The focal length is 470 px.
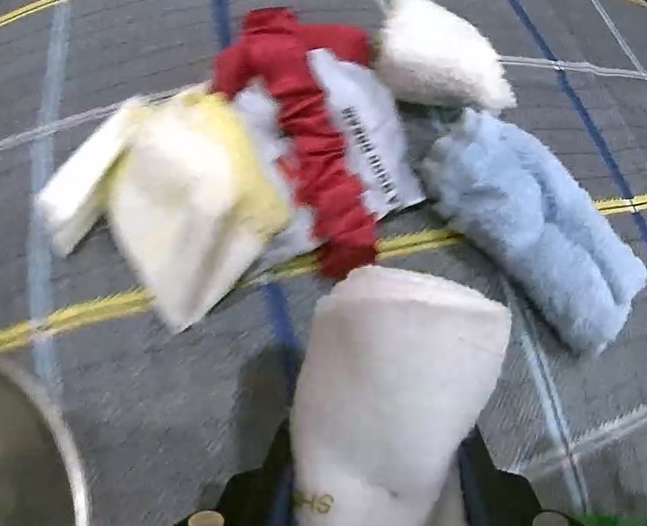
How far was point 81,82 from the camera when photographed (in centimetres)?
22.6

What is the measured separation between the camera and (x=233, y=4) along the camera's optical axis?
0.833 feet

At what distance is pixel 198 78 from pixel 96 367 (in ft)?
0.499

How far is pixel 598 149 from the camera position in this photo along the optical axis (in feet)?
0.797

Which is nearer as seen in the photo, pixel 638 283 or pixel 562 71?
pixel 638 283

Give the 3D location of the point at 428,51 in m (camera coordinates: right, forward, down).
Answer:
(0.045, 0.197, -0.098)

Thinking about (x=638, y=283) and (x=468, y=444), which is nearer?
(x=468, y=444)

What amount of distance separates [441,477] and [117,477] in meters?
0.129

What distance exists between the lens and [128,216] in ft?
0.567

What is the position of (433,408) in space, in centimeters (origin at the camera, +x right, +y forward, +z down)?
(2.2, 9.1, 3.0)

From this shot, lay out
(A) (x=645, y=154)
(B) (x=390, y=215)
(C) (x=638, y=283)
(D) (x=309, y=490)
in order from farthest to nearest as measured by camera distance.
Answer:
(A) (x=645, y=154), (B) (x=390, y=215), (C) (x=638, y=283), (D) (x=309, y=490)

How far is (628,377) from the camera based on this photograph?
18.7 centimetres

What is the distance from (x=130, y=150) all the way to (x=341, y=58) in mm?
97

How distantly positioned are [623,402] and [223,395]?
18.0 centimetres

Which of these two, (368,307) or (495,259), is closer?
(368,307)

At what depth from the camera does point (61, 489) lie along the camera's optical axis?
0.146 meters

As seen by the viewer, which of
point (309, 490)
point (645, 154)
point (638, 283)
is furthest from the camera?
point (645, 154)

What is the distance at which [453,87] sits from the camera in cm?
20.5

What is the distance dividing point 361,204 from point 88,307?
0.394 feet

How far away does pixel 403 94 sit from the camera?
0.217 m

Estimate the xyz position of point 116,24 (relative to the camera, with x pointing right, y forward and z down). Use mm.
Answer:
(-128, 241, -146)

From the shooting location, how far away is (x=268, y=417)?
6.69 inches

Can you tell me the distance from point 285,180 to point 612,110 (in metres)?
0.232
